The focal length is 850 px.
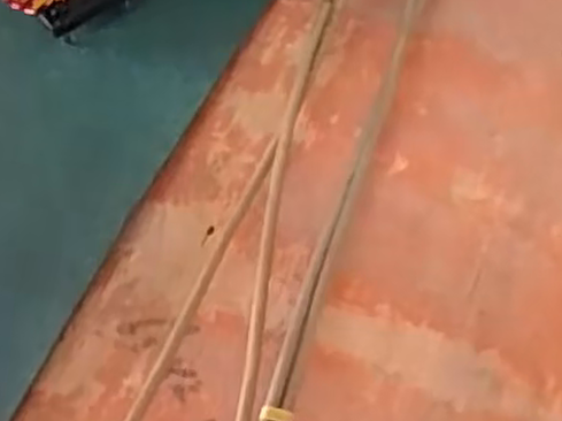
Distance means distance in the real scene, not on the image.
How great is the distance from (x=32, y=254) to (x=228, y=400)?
69mm

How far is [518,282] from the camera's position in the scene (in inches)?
9.03

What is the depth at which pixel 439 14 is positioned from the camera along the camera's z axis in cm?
27.8

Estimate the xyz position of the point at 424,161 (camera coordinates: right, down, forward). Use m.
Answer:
(0.042, -0.014, 0.251)

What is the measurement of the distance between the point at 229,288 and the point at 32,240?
0.057m

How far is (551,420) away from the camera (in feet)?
0.685

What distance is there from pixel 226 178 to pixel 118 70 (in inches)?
2.12

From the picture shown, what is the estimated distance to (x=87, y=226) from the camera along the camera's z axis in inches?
9.28

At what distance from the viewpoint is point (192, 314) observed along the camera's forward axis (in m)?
0.226

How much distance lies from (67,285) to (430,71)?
5.03 inches

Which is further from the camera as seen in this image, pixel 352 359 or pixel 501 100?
pixel 501 100

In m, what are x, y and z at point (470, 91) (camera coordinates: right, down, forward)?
(0.058, -0.037, 0.264)

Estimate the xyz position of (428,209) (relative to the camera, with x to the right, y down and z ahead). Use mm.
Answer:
(42, 0, 243)

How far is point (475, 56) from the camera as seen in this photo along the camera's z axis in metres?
0.271

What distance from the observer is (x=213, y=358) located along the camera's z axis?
8.64 inches

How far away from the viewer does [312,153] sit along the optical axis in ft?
0.832

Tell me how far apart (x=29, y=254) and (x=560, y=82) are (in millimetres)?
167

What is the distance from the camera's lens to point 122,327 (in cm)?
22.6
